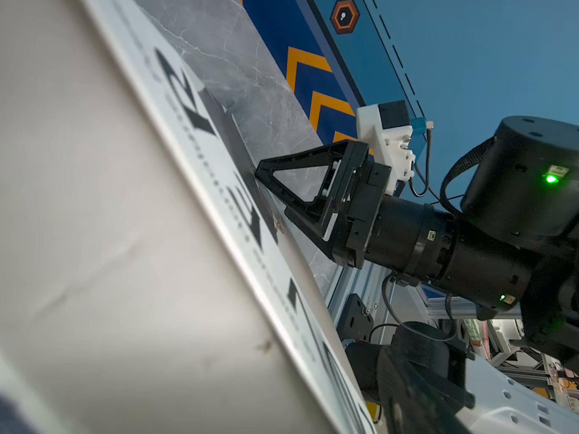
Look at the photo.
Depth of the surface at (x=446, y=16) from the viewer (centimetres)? Around 35.5 cm
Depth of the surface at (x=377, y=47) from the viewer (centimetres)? Around 41.0 cm
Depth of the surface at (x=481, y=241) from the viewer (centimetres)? Around 18.5 cm
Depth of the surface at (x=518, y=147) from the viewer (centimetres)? Around 14.1 cm
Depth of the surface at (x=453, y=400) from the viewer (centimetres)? Around 24.5 cm
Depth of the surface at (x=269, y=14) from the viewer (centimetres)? Around 45.3 cm
